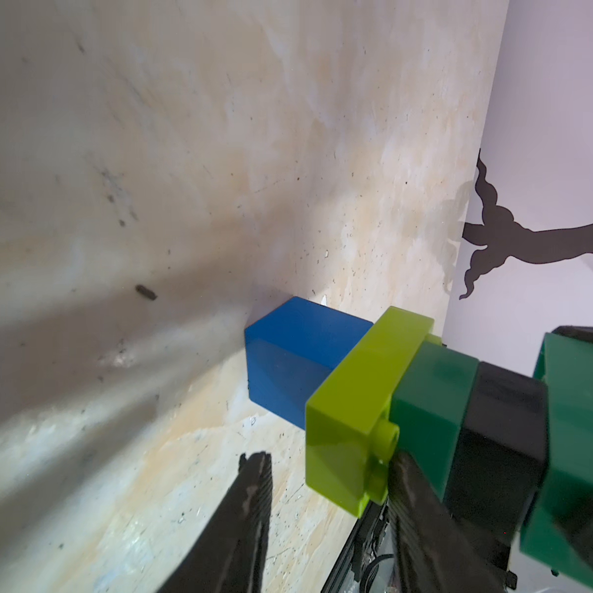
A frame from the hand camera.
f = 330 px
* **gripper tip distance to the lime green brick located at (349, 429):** 0.8 in
